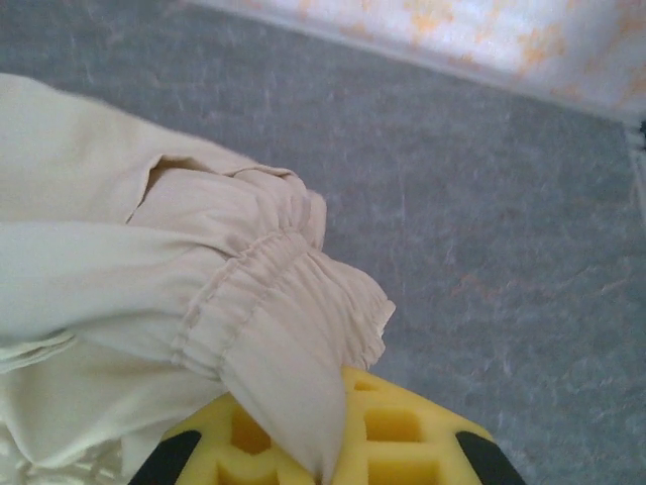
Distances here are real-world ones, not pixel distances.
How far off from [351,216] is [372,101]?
14.7cm

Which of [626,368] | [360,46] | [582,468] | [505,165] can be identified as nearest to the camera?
[582,468]

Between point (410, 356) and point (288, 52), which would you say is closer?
point (410, 356)

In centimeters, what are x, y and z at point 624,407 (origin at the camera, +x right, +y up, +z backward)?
(25.3, -14.3, -33.3)

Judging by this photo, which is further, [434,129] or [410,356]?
[434,129]

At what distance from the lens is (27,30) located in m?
0.386

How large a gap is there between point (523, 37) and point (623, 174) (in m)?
0.197

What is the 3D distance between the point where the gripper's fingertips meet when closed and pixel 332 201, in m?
0.282

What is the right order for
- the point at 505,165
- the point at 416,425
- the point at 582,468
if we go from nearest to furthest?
the point at 416,425, the point at 582,468, the point at 505,165

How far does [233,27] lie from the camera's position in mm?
438

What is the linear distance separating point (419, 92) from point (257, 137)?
0.196 metres

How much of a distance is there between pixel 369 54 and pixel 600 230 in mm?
318

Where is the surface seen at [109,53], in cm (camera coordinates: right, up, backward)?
(-21.9, 18.7, -39.3)

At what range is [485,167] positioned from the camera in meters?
0.418

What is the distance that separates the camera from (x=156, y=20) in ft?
1.386

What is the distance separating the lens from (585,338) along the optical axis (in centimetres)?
35.4

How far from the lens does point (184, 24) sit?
0.427 m

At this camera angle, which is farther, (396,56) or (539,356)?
(396,56)

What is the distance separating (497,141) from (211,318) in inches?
17.33

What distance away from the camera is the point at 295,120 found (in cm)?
39.8

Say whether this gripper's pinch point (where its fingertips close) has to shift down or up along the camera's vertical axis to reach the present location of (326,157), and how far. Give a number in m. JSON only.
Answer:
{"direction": "up", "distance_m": 0.115}

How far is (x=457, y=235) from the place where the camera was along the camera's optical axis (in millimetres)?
375

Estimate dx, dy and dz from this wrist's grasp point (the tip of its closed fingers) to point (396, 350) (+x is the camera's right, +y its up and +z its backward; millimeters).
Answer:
(56, -55, -226)

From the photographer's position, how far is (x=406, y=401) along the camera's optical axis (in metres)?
0.073

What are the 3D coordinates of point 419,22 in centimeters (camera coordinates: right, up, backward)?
(11.0, 25.7, -46.6)

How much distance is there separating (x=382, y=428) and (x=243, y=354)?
2.9cm

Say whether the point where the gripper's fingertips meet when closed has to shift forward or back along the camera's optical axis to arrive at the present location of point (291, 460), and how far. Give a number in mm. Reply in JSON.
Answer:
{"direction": "back", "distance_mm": 36}
